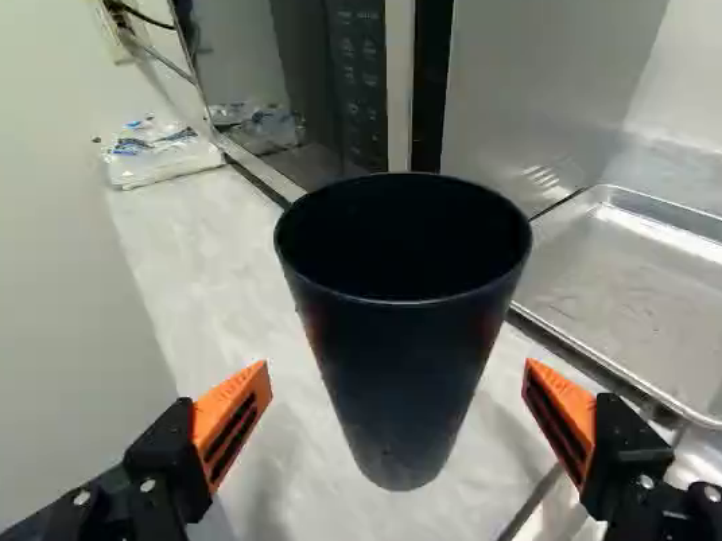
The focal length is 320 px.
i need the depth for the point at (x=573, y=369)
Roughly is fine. Somewhere near 24 centimeters.
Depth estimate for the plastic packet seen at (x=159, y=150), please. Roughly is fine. 61 centimeters from the camera.
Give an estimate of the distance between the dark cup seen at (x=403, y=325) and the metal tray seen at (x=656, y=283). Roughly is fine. About 37 centimeters apart.
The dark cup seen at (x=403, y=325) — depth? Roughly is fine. Somewhere near 9 centimeters.
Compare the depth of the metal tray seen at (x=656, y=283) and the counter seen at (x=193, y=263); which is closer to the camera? The closer one is the metal tray.
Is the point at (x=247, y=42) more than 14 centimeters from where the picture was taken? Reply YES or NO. YES
